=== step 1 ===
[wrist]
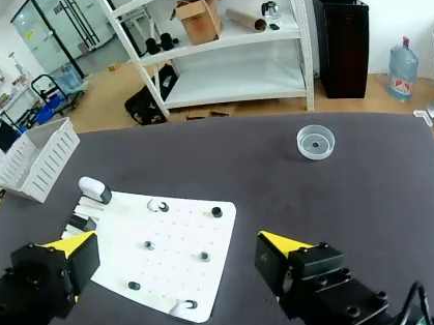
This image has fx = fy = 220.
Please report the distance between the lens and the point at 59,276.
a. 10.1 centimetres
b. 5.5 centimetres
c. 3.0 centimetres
b. 5.5 centimetres

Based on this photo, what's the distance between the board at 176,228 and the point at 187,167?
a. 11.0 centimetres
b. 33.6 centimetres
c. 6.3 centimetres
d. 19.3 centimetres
a. 11.0 centimetres

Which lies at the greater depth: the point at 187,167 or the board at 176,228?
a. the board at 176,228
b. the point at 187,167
b. the point at 187,167

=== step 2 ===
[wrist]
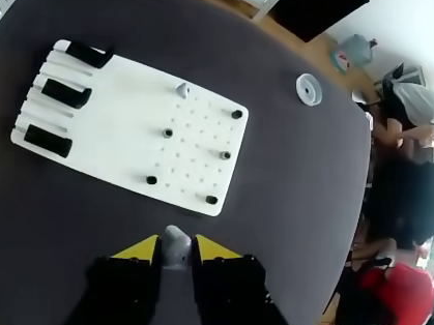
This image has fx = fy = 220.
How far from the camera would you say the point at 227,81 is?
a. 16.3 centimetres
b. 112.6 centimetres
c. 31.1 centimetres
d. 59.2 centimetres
c. 31.1 centimetres

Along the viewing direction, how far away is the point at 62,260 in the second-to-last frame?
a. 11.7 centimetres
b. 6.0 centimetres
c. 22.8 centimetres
b. 6.0 centimetres

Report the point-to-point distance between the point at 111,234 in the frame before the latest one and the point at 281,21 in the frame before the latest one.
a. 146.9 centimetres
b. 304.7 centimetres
a. 146.9 centimetres

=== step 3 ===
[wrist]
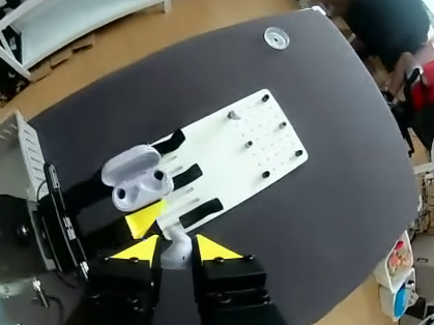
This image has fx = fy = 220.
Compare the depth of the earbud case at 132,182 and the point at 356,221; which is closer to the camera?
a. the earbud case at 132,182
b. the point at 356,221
a. the earbud case at 132,182

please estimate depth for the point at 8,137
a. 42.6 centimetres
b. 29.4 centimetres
b. 29.4 centimetres

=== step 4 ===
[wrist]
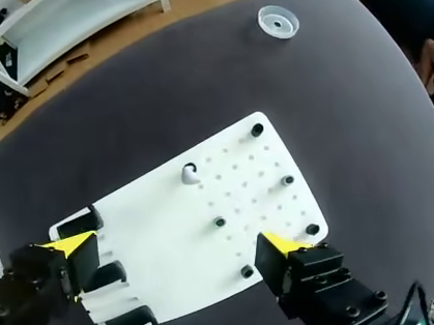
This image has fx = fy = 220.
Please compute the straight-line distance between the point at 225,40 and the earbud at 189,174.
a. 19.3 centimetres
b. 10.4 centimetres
a. 19.3 centimetres

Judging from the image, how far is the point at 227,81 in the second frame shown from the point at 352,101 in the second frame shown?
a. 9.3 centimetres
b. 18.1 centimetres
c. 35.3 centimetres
c. 35.3 centimetres

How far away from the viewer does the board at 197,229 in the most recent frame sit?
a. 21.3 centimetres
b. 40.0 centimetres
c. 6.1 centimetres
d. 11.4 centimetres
a. 21.3 centimetres

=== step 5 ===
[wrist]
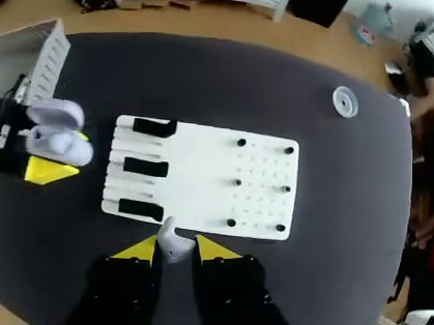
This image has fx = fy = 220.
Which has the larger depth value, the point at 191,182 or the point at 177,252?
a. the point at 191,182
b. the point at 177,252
a. the point at 191,182

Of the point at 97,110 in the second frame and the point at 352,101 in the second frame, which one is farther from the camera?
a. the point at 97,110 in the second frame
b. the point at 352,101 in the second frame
b. the point at 352,101 in the second frame

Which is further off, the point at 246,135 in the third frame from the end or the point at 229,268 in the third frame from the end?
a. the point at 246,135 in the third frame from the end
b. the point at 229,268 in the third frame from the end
a. the point at 246,135 in the third frame from the end

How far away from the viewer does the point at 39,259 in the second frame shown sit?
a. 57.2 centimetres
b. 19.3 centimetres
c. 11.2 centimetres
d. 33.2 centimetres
b. 19.3 centimetres

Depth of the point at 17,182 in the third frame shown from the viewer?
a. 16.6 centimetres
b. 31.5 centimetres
b. 31.5 centimetres

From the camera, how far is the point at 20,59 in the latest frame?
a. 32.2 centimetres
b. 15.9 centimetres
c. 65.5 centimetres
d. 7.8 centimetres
a. 32.2 centimetres

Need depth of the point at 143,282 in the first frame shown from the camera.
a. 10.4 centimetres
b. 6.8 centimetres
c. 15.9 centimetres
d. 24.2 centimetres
d. 24.2 centimetres

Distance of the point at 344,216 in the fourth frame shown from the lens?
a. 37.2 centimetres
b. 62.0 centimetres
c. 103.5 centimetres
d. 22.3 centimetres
d. 22.3 centimetres

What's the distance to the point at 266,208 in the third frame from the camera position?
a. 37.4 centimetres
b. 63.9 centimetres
a. 37.4 centimetres

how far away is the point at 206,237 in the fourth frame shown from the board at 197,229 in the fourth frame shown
1.3 centimetres

